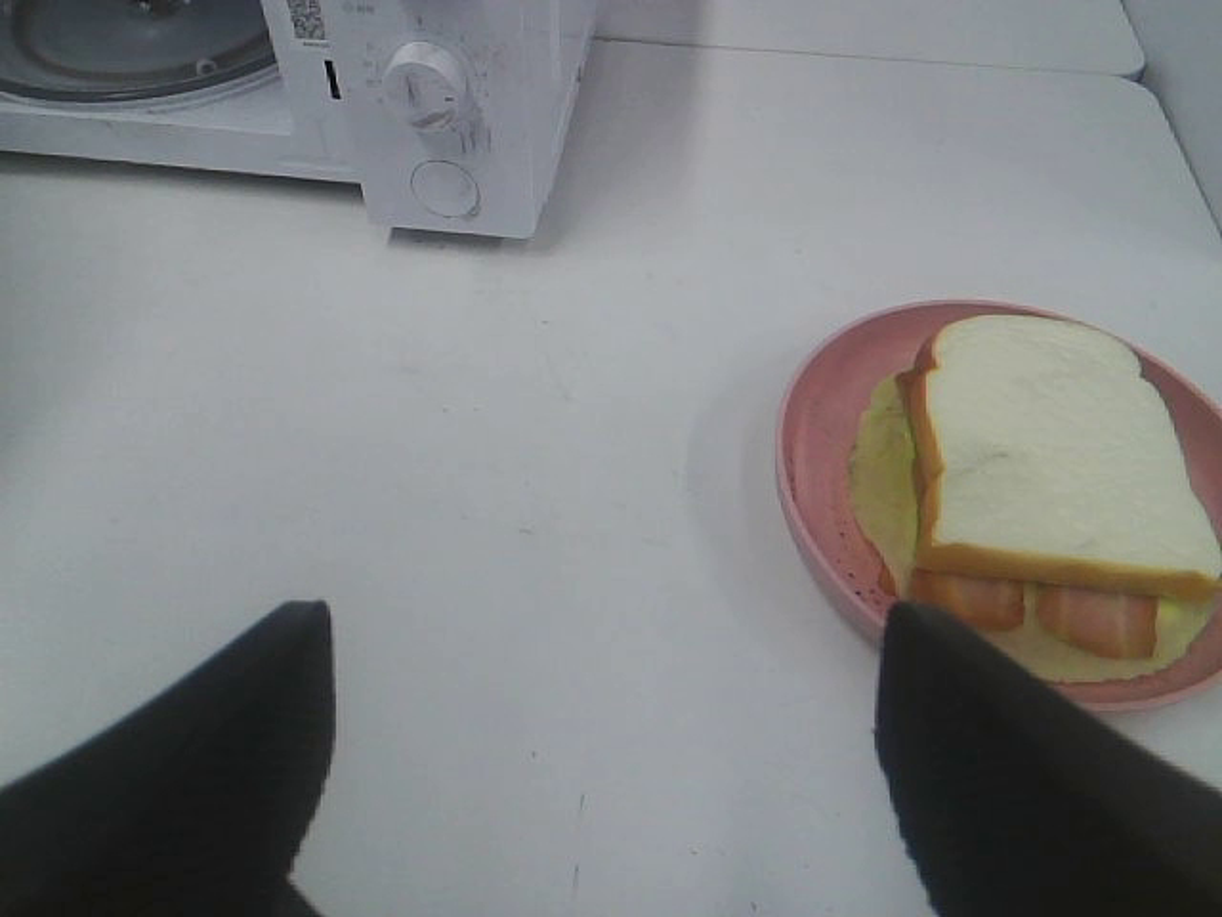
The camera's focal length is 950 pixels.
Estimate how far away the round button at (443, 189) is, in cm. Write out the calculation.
True size: about 3.6 cm
Edges: (411, 189), (478, 189)
Size in pixels = 478 - 411 = 67 px
Depth = focal length * true size / size in pixels = 950 * 3.6 / 67 = 51.0 cm
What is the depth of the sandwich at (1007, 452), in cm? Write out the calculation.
True size: about 15.9 cm
Edges: (957, 321), (1094, 676)
Size in pixels = sqrt((1094 - 957)^2 + (676 - 321)^2) = 381 px
Depth = focal length * true size / size in pixels = 950 * 15.9 / 381 = 39.6 cm
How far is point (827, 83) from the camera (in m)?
0.662
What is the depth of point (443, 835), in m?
0.341
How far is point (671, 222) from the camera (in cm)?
56.3
